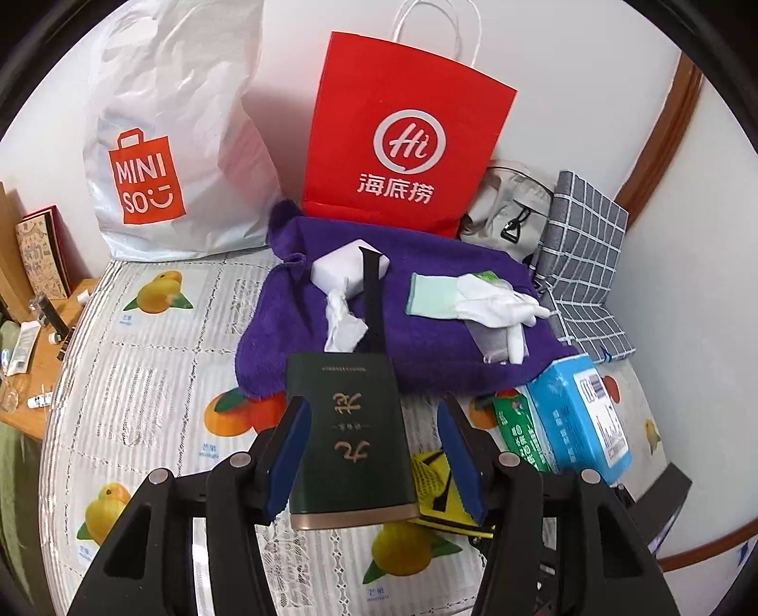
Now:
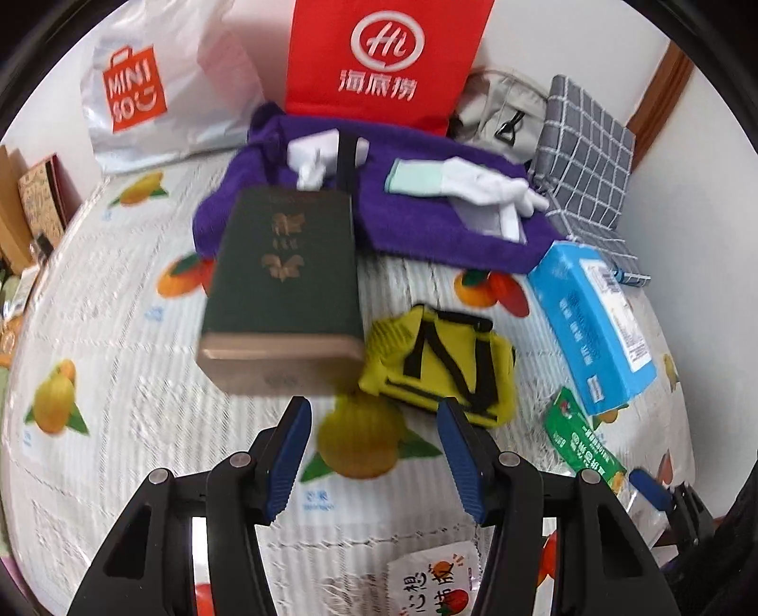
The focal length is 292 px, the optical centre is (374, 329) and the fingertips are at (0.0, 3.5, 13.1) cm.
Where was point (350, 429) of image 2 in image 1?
[396, 540]
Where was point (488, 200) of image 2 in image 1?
[499, 324]
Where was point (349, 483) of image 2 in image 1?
[398, 579]
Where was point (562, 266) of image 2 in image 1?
[558, 384]
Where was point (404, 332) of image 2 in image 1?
[436, 479]
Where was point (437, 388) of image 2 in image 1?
[458, 518]
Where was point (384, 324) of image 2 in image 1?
[420, 467]
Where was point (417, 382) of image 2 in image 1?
[443, 515]
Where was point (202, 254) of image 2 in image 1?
[247, 395]
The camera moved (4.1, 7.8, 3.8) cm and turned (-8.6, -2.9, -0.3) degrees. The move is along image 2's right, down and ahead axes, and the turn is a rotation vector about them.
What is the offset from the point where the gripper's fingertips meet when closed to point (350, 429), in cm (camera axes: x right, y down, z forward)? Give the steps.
Same point in image 1: (396, 540)
Lens distortion: too large to triangulate
Depth ≈ 16.8 cm
Right of the camera ≈ -1.4 cm
Down from the camera ≈ 6.0 cm
From the fingertips = (right, down, depth) − fingertips = (-1.4, 6.0, 16.8) − (0.0, 3.5, 13.1) = (-1.4, 2.5, 3.7) cm
Is that point where the fingertips would close? no
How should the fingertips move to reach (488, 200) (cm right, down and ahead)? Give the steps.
Same point in image 1: (499, 324)
Lens distortion: too large to triangulate
Depth ≈ 25.8 cm
Right of the camera ≈ 11.4 cm
Down from the camera ≈ -13.0 cm
From the fingertips = (right, down, depth) − fingertips = (11.4, -13.0, 25.8) − (0.0, 3.5, 13.1) = (11.4, -16.5, 12.7) cm
Is that point where the fingertips would close? no
